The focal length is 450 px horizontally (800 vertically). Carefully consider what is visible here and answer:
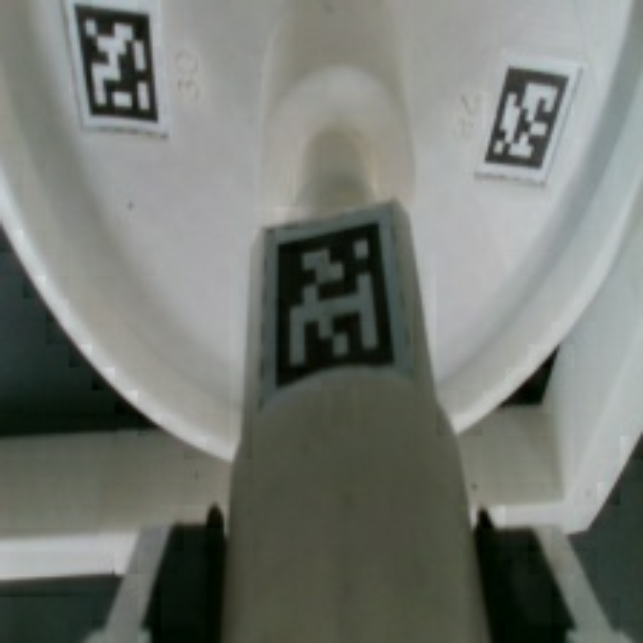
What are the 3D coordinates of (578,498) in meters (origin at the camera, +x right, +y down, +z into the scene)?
(0.110, 0.045, 0.198)

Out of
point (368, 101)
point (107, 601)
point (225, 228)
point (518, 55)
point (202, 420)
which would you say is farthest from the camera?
point (107, 601)

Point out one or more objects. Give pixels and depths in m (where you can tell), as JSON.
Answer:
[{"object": "disc", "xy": [173, 259], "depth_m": 0.162}, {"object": "cylinder", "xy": [340, 432]}]

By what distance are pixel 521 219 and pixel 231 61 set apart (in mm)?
105

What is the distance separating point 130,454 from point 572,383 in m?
0.193

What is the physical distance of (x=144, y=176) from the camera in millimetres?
147

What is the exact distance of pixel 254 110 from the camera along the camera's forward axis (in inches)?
5.47

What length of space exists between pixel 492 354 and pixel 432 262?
0.038 metres

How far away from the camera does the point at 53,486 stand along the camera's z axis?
0.637 ft

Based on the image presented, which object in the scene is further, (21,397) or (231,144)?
(21,397)

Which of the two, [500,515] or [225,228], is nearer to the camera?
[225,228]

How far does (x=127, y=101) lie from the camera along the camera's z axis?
0.445 ft

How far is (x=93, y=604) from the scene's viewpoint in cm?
28.1

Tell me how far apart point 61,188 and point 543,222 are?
0.536 ft

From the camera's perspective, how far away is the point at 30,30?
0.123 metres

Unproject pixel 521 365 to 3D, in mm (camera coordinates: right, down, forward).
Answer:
(76, 11, 178)

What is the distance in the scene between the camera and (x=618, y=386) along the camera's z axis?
0.167 m

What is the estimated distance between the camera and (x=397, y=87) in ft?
0.376
